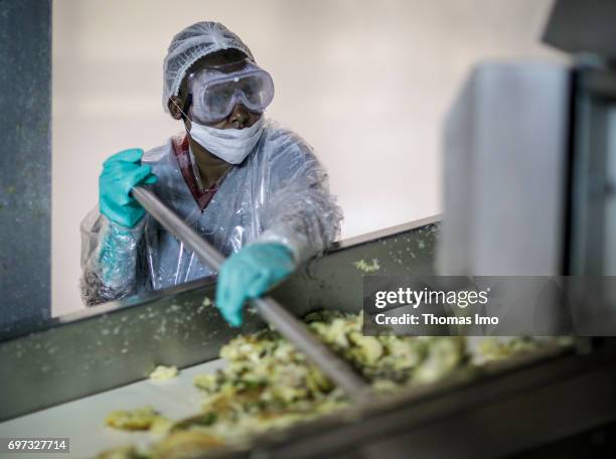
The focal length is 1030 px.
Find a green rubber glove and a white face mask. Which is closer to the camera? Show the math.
Green rubber glove: pixel (251, 277), depth: about 217.8 cm
White face mask: pixel (227, 140), depth: about 284.2 cm
Comparison: 217.8 < 284.2
Closer: green rubber glove
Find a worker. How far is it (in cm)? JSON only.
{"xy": [210, 185], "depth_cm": 292.2}
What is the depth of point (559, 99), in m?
1.848
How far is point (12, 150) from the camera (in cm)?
260.1
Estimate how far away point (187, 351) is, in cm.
245.9
